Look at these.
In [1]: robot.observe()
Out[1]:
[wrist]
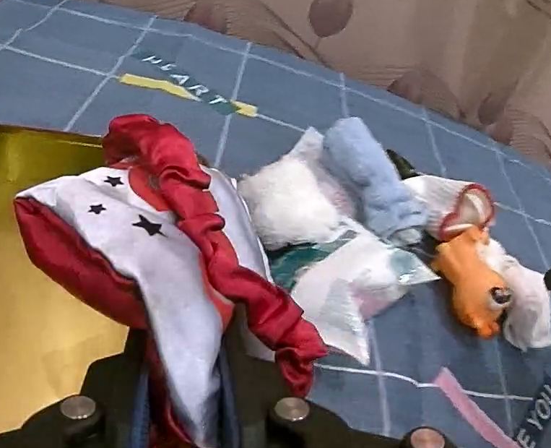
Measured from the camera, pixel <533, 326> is 0.307m away.
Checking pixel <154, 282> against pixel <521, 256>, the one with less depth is pixel <154, 282>.
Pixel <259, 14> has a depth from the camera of 0.498m.
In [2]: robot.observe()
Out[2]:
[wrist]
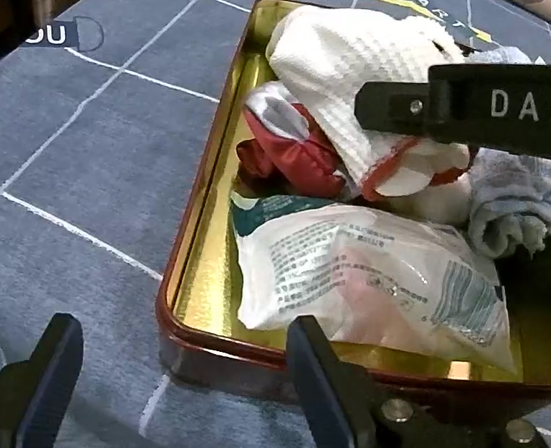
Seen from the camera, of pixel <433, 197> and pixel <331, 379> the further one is pixel <433, 197>.
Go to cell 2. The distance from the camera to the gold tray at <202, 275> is 0.189m.
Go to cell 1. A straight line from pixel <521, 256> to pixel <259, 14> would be 0.410m long.
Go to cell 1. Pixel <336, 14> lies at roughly 0.498m from the camera.
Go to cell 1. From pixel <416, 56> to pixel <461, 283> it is 0.342m.
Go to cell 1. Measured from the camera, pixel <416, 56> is 0.532m away.
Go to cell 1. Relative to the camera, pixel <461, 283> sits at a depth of 0.313m.
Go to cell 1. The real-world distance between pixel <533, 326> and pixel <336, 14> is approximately 0.405m.
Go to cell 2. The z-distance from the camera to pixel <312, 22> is 0.170m.
